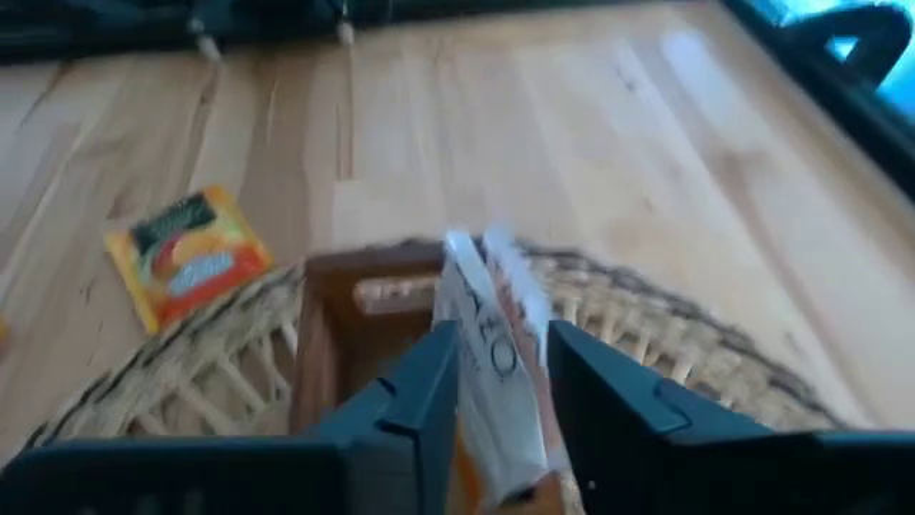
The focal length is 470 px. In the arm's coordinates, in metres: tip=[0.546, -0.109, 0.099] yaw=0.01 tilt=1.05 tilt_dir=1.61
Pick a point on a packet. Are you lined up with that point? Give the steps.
Packet: at (493, 374)
Going straight down, the gripper lands at: (510, 370)
Offset right in the picture ~ -0.004 m
Offset up in the picture ~ 0.001 m
Picture right, in the arm's axes = (cos(yaw), sin(yaw)) = (cos(0.01), sin(0.01)) = (1.000, 0.010)
Picture up, in the arm's axes = (-sin(yaw), cos(yaw)) = (-0.010, 1.000)
Move = offset right * picture right + offset up * picture up = -0.004 * (1.000, 0.010) + 0.001 * (-0.010, 1.000) = (-0.004, 0.001) m
Goal = tip + move = (0.546, -0.109) + (-0.004, 0.001) = (0.542, -0.108) m
Length of the move = sqrt((-0.004)**2 + 0.001**2) = 0.004 m
Lined up (within 0.02 m)? 0.004 < 0.02, so yes
